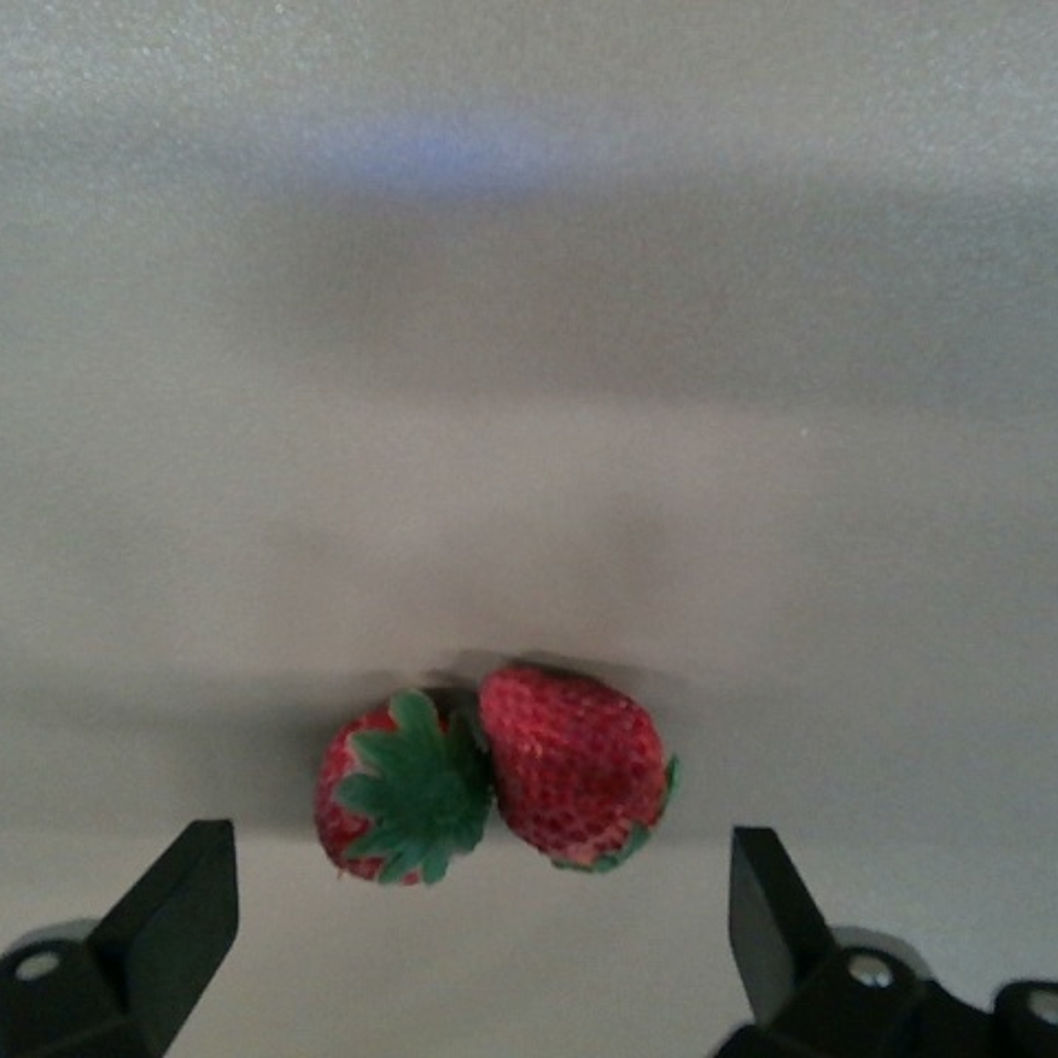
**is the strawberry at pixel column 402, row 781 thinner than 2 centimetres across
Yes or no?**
no

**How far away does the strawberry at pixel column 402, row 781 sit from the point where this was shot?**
14.8 centimetres

